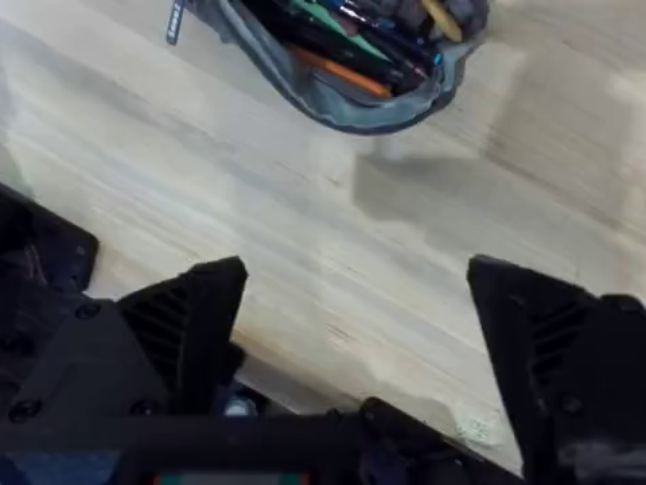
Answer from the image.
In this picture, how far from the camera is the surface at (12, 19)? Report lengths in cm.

42.5 cm.

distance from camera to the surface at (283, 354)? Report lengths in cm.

48.0 cm.

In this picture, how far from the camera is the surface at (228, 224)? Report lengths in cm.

44.1 cm.

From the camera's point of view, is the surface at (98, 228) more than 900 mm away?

No.

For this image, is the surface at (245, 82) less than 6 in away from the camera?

No.

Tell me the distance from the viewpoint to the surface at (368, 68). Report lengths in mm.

335 mm.

